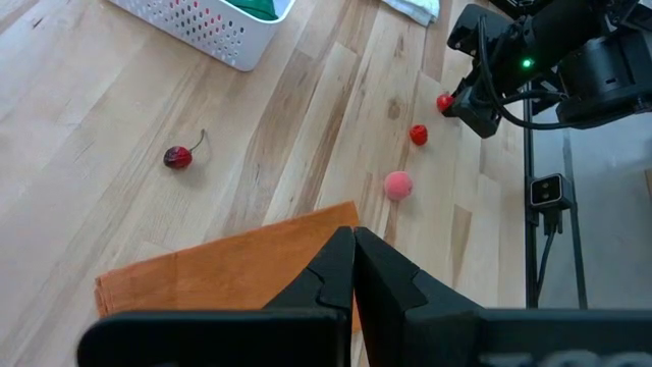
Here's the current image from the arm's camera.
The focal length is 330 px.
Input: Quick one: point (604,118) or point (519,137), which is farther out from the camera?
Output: point (519,137)
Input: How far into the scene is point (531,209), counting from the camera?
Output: 48 cm
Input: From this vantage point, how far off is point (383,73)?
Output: 46 cm
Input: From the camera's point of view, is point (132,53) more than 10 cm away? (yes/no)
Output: yes
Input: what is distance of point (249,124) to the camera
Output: 34 cm
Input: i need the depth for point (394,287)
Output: 7 cm
